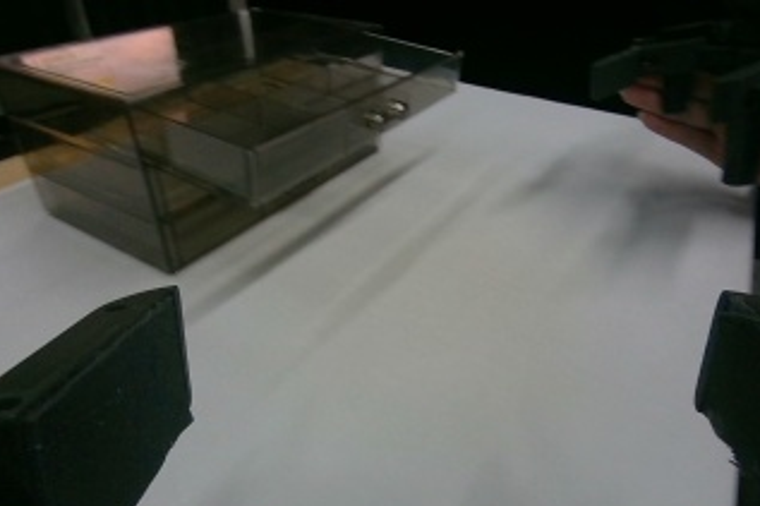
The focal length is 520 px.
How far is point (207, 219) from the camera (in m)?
0.328
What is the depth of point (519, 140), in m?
0.512
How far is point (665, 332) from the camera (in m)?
0.296
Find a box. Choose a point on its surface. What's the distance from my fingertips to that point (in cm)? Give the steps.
Where the fingertips would meet: at (437, 322), depth ≈ 11.4 cm
Box: at (133, 118), depth ≈ 26.1 cm
Ahead = object depth - fingertip depth = 26.1 - 11.4 = 14.7 cm
Right of the fingertips ≈ -14.1 cm
Down from the fingertips ≈ -9.3 cm
Distance = √(ahead² + right² + down²) = √(14.7² + (-14.1)² + (-9.3)²) = 22.4 cm
